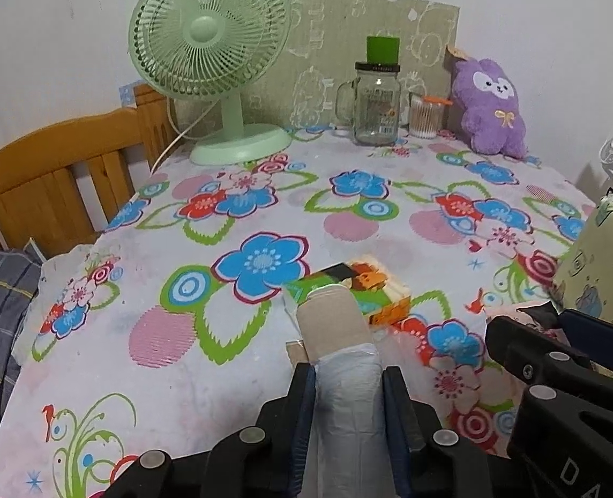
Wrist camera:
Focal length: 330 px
Prompt: Distance between pixel [521, 161] and pixel [95, 471] please
A) 157mm B) 687mm C) 256mm D) 420mm
Response: B

Prompt: How far apart are pixel [490, 309] and pixel [306, 45] in real space, point to point?
A) 558mm B) 978mm
Response: A

Prompt: Could you estimate how far pixel [490, 309] is from the camera?
A) 121mm B) 67mm C) 216mm
Response: C

Prompt: Tell me if pixel [521, 161] is beyond 700mm from the camera.
A) No B) Yes
Response: A

Prompt: Estimate how far from the lens pixel [352, 480] is.
A) 56mm B) 128mm C) 85mm D) 192mm
Response: C

